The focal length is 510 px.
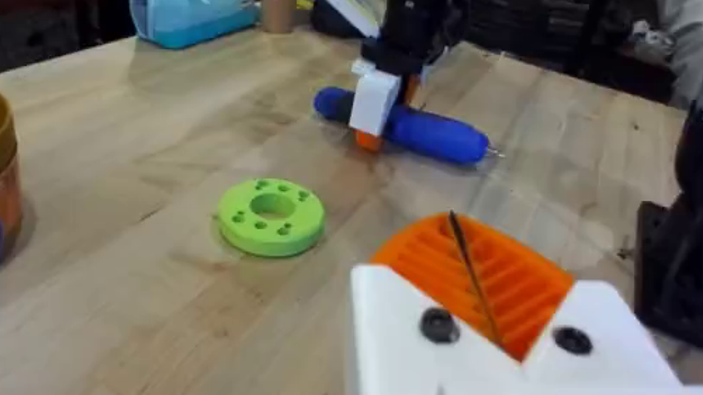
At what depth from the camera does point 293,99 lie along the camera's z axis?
65.8cm

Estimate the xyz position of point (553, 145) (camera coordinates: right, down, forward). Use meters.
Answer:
(0.261, -0.067, 0.679)

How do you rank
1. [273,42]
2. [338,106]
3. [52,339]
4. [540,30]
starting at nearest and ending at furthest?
[52,339]
[338,106]
[273,42]
[540,30]

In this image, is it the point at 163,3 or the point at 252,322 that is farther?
the point at 163,3

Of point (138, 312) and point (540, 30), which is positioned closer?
point (138, 312)

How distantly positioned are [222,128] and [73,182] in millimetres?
172

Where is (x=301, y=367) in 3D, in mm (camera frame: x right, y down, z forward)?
(-32, 110, 328)

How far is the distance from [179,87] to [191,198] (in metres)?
0.24

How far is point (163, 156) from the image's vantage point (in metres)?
0.50

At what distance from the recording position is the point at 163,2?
27.83 inches

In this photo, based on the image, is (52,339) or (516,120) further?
(516,120)

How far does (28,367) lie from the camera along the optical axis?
29.2 centimetres

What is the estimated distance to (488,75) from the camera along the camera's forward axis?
2.828 ft

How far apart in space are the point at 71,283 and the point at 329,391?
196mm

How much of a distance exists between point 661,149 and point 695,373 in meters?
0.43

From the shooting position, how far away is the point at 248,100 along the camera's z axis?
2.073 ft

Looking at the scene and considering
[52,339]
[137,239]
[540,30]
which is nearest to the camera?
[52,339]

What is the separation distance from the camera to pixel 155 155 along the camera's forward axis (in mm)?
497

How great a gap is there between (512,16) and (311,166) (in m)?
1.28

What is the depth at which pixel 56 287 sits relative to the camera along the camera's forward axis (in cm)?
34.4

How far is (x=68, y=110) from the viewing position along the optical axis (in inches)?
21.24

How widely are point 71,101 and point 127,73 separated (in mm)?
102

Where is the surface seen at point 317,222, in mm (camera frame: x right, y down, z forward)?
(-29, 21, 423)
